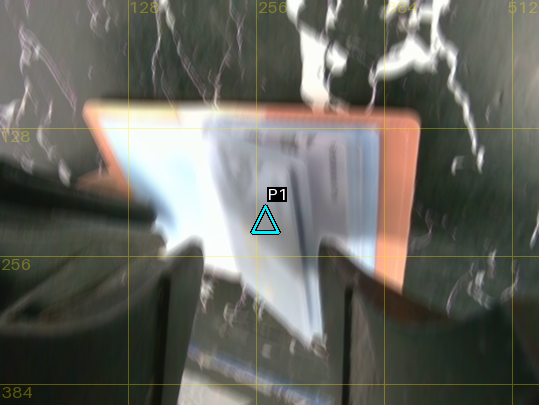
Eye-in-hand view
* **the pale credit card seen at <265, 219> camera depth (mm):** 162
